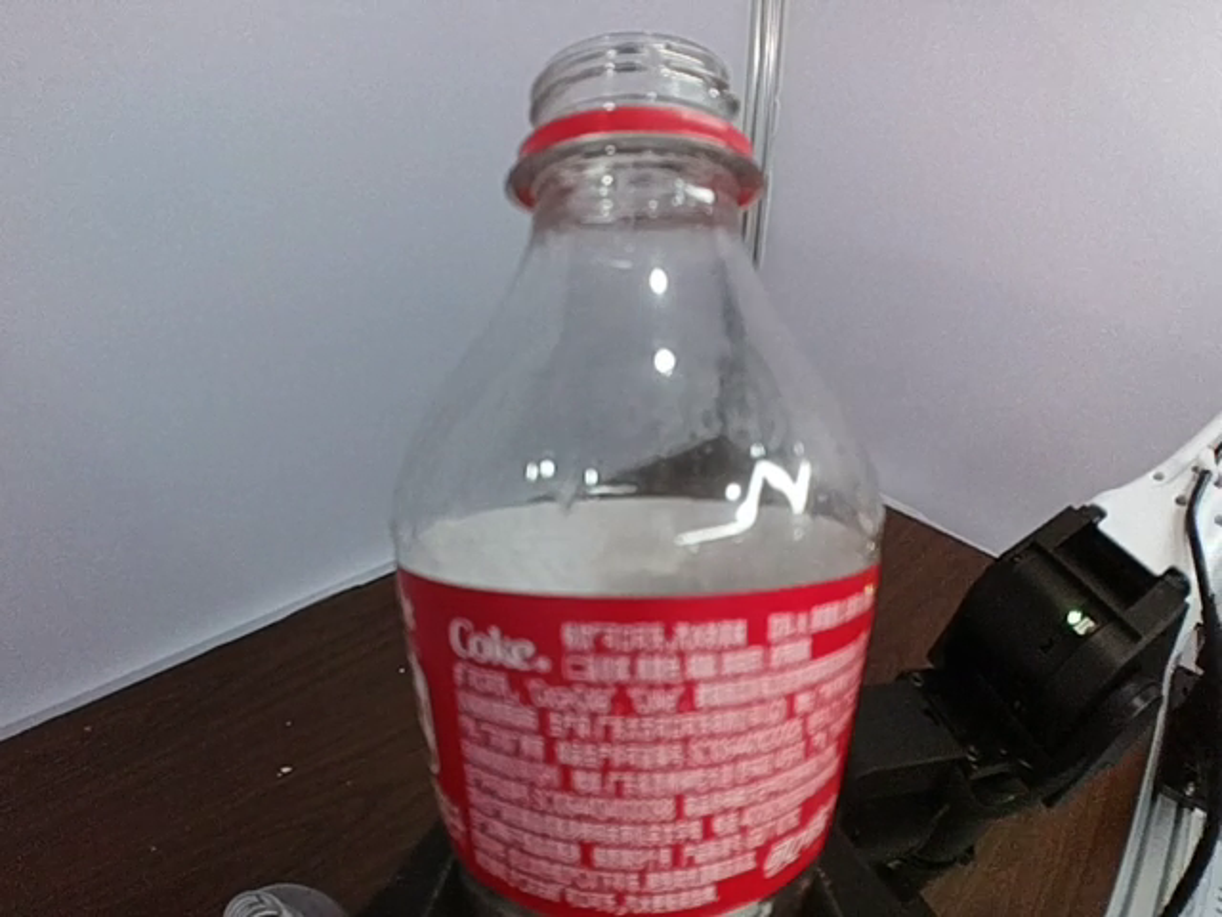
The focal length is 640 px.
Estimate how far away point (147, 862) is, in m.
0.315
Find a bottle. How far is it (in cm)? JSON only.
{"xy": [638, 511], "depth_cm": 5.1}
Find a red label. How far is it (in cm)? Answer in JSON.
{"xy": [638, 753], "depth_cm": 4.9}
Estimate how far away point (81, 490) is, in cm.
40.6
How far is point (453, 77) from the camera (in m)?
0.516
